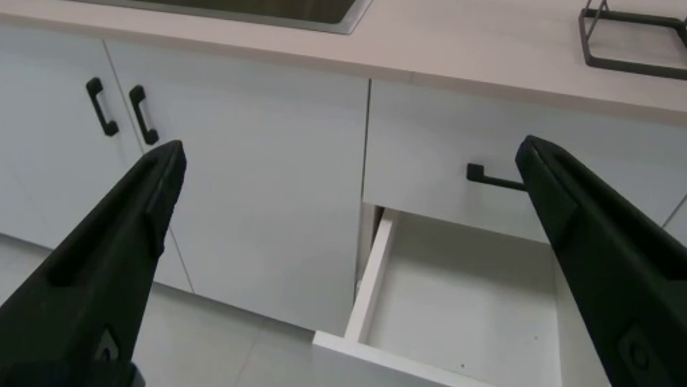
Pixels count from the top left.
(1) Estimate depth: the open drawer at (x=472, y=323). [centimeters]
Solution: Roughly 70.8 centimeters from the viewpoint.
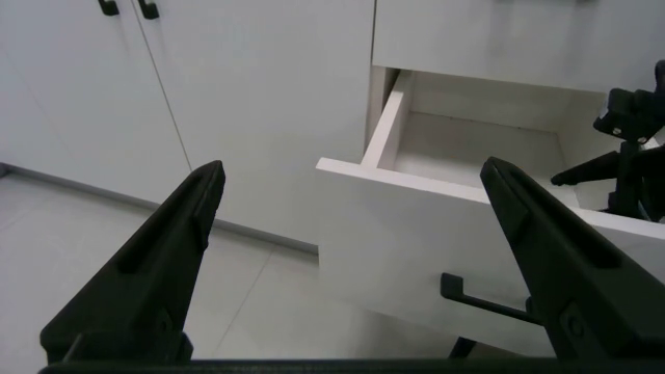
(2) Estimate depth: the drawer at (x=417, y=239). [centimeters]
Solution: Roughly 31.4 centimeters from the viewpoint.
